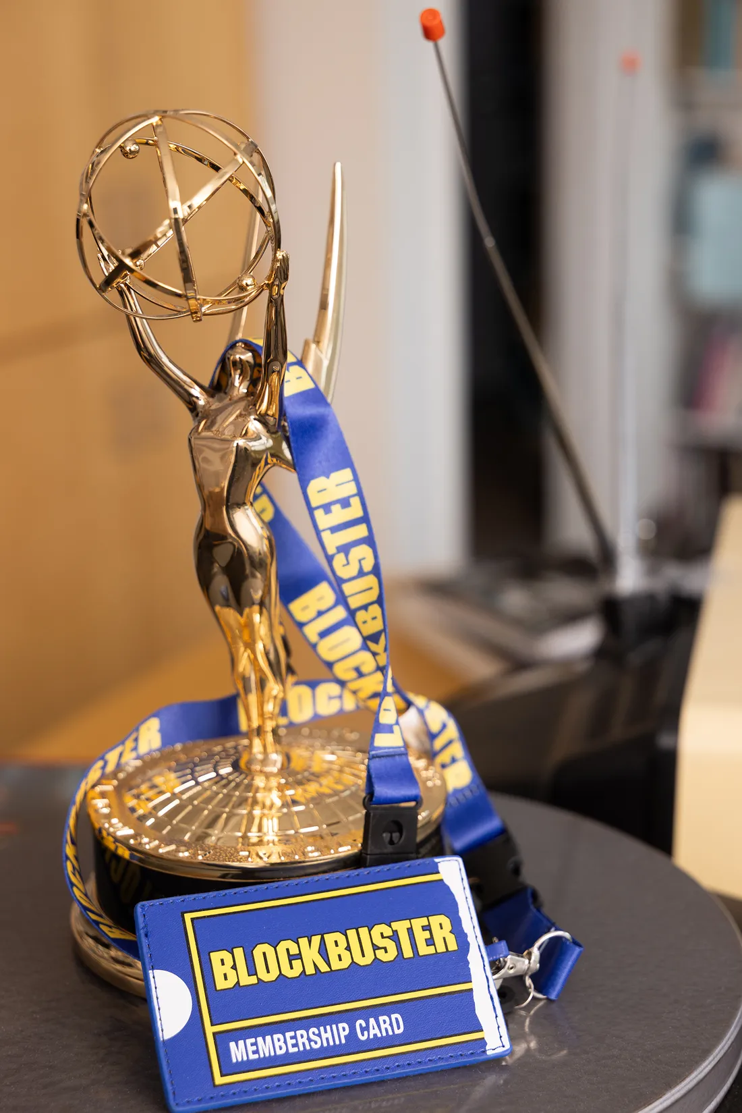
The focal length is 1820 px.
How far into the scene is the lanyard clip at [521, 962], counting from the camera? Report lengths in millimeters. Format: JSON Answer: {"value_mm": 617}
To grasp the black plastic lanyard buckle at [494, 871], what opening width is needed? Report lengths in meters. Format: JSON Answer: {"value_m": 0.025}
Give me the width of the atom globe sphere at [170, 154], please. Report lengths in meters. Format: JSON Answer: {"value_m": 0.071}
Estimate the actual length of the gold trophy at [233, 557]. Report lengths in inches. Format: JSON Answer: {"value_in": 12.0}
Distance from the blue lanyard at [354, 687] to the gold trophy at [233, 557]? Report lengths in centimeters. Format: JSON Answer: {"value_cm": 7.6}
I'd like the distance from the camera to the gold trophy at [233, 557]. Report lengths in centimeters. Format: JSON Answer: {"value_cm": 63.7}
